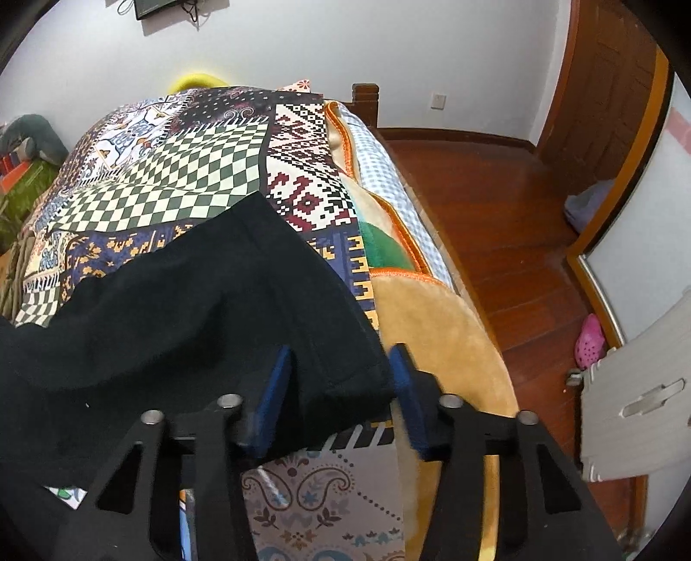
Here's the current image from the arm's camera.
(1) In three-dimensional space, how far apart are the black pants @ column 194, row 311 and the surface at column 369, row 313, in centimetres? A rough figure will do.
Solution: 9
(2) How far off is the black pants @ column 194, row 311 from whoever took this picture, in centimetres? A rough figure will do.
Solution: 12
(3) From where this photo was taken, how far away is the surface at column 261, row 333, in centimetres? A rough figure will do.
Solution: 12
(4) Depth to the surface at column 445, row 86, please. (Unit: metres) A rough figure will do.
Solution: 1.06
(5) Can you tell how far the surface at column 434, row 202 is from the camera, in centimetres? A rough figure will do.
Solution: 101
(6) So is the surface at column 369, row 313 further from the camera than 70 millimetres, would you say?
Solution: yes
